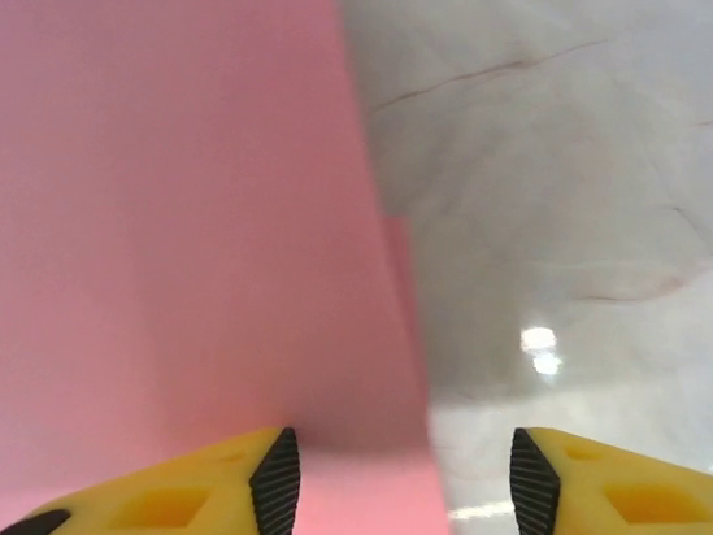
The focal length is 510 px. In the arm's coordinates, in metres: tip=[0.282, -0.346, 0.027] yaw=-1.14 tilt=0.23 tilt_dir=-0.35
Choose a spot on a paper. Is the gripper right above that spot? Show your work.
Paper: at (173, 207)
Spot straight below the gripper: (394, 421)
Offset right in the picture ≈ -0.037 m
Offset up in the picture ≈ 0.044 m
Picture right, in the arm's axes = (cos(yaw), sin(yaw)) = (cos(-1.14), sin(-1.14)) = (0.418, -0.909)
Picture up, in the arm's axes = (-sin(yaw), cos(yaw)) = (0.909, 0.418)
Move = offset right × picture right + offset up × picture up = -0.037 × (0.418, -0.909) + 0.044 × (0.909, 0.418) = (0.025, 0.052) m
Goal = tip + move = (0.282, -0.346) + (0.025, 0.052) = (0.307, -0.294) m
Distance to move = √(0.025² + 0.052²) = 0.058 m
Lined up (within 0.02 m)? 0.058 ≥ 0.02, so no
